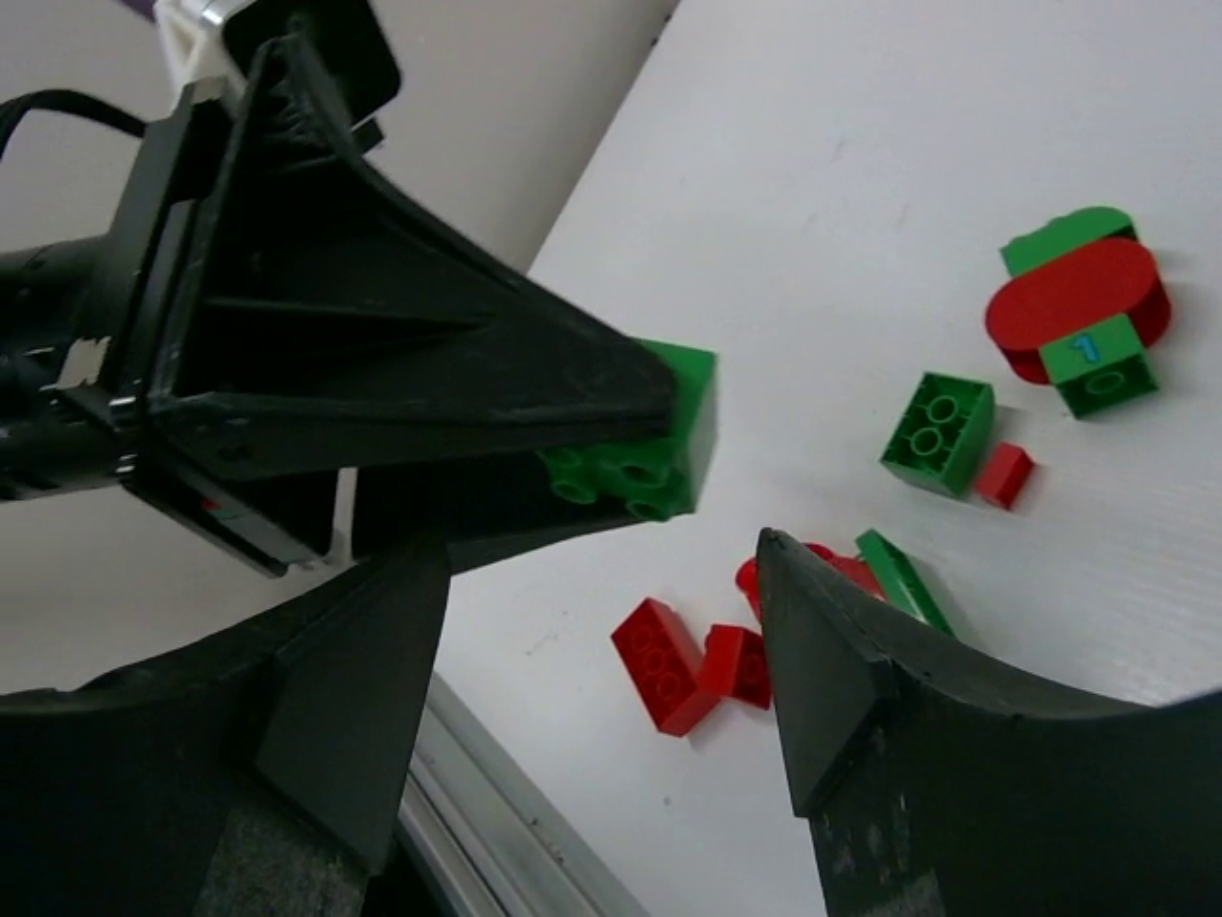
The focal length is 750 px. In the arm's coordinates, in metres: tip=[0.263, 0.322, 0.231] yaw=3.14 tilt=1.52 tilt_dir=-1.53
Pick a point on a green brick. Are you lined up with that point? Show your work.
Green brick: pixel (936, 430)
Going straight down, the gripper lands at: (598, 549)
Offset right in the picture ≈ 0.018 m
Offset up in the picture ≈ 0.127 m
Picture right, in the arm's axes = (cos(yaw), sin(yaw)) = (cos(3.14), sin(3.14)) = (-1.000, 0.002)
Picture up, in the arm's axes = (-sin(yaw), cos(yaw)) = (-0.002, -1.000)
Move = offset right × picture right + offset up × picture up = 0.018 × (-1.000, 0.002) + 0.127 × (-0.002, -1.000) = (-0.018, -0.127) m
New position = tip + move = (0.263, 0.322) + (-0.018, -0.127) = (0.245, 0.195) m
Length of the move = √((-0.018)² + (-0.127)²) = 0.128 m
Lined up (within 0.02 m)? 0.128 ≥ 0.02, so no
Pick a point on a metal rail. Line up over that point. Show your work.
Metal rail: pixel (478, 793)
Going straight down, the gripper lands at: (598, 549)
Offset right in the picture ≈ -0.304 m
Offset up in the picture ≈ 0.030 m, after correcting for the viewing angle (in raw pixels, the point is below the landing spot)
Picture right, in the arm's axes = (cos(yaw), sin(yaw)) = (cos(3.14), sin(3.14)) = (-1.000, 0.002)
Picture up, in the arm's axes = (-sin(yaw), cos(yaw)) = (-0.002, -1.000)
Move = offset right × picture right + offset up × picture up = -0.304 × (-1.000, 0.002) + 0.030 × (-0.002, -1.000) = (0.304, -0.031) m
New position = tip + move = (0.263, 0.322) + (0.304, -0.031) = (0.567, 0.291) m
Length of the move = √(0.304² + (-0.031)²) = 0.306 m
Lined up before the move (within 0.02 m)? 0.306 ≥ 0.02, so no
